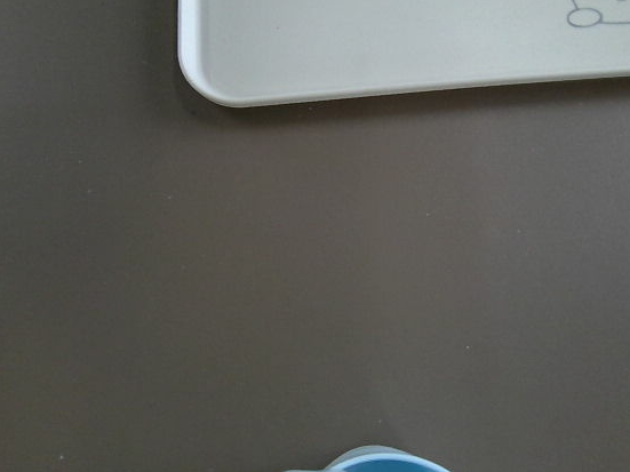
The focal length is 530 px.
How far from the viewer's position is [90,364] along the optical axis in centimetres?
26.7

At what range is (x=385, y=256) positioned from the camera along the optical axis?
10.71 inches

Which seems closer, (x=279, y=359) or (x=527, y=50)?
(x=279, y=359)

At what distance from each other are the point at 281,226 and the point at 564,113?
163mm

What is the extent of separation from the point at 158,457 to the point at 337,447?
8.7 cm

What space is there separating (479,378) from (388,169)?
11.5 centimetres

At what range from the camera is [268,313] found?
269 millimetres

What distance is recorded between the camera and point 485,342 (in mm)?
261

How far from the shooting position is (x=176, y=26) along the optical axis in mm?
307

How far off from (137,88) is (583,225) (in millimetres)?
253

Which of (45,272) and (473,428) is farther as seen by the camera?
(45,272)

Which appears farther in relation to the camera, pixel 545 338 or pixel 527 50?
pixel 527 50

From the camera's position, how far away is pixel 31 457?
258 mm

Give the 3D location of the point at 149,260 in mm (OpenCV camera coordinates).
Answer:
(-87, 13, 277)

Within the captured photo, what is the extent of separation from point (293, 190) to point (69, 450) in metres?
0.170

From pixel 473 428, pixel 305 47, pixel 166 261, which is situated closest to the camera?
pixel 473 428

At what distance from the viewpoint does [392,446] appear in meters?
0.252

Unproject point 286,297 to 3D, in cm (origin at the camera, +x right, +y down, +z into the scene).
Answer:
(-1.5, 3.1, 27.0)

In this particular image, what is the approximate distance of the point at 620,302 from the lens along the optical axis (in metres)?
0.262

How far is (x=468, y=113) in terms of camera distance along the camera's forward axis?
0.941 ft

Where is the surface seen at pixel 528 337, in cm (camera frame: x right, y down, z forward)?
(10.4, 5.0, 26.0)

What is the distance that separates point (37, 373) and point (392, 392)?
0.585 feet

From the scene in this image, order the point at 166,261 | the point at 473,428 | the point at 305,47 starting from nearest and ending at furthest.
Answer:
the point at 473,428
the point at 166,261
the point at 305,47
